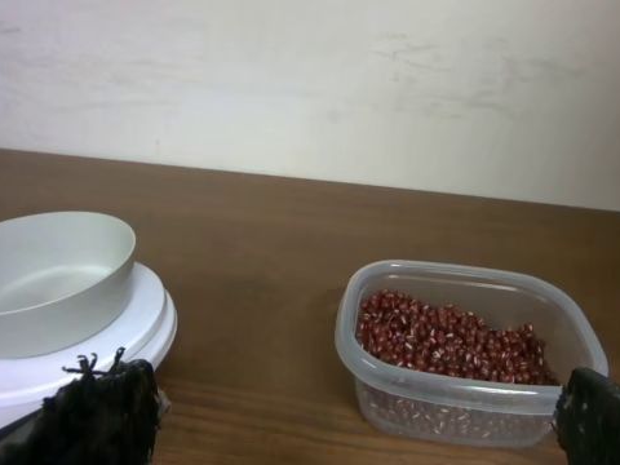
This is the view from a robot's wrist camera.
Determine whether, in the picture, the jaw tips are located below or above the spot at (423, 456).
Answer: above
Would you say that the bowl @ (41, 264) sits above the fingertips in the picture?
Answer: yes
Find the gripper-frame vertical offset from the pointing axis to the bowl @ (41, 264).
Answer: down: 8.2 cm
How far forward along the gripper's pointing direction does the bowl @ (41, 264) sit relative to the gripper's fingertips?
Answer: about 20.4 cm
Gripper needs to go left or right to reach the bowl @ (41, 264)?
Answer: left
